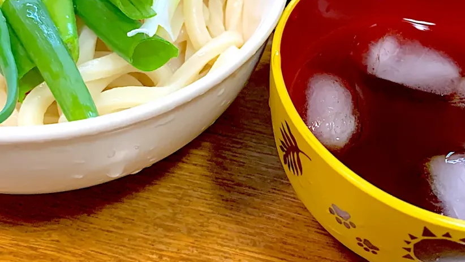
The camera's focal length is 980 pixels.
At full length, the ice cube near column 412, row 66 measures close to 3.3 cm.
